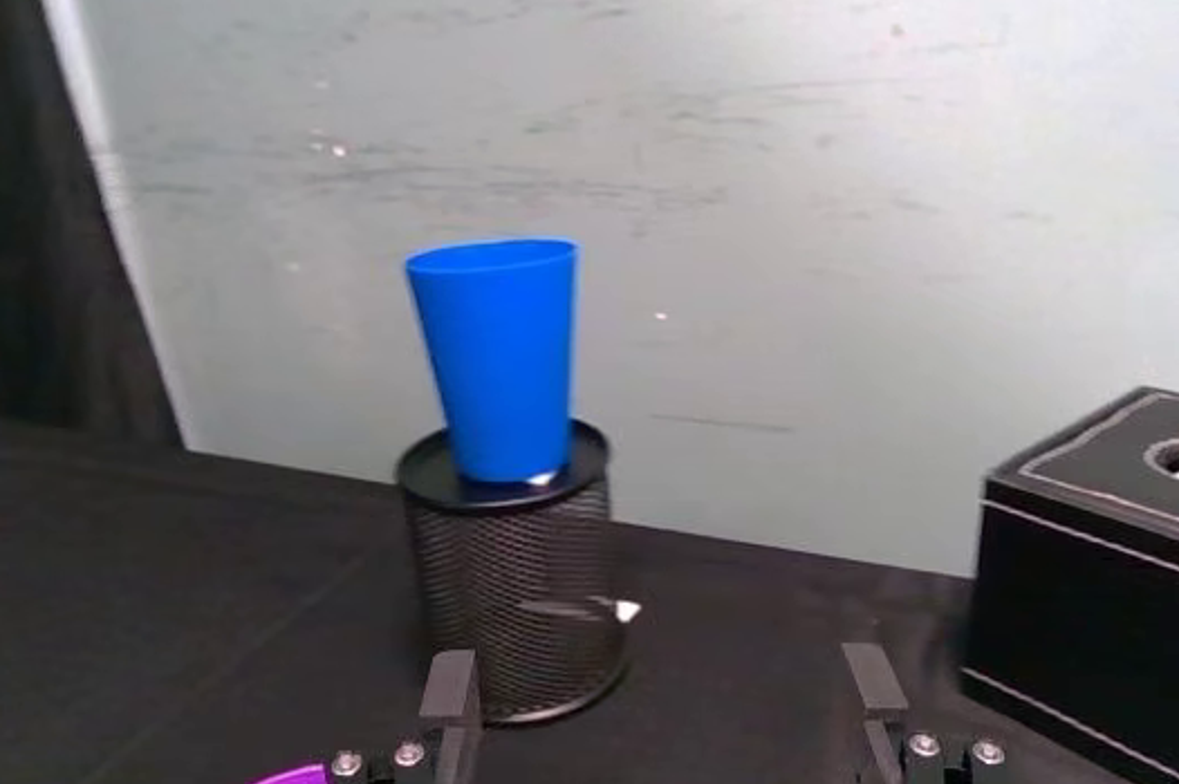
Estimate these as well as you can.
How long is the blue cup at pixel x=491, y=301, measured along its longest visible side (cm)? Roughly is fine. Taking its longest dimension, the blue cup at pixel x=491, y=301 measures about 9 centimeters.
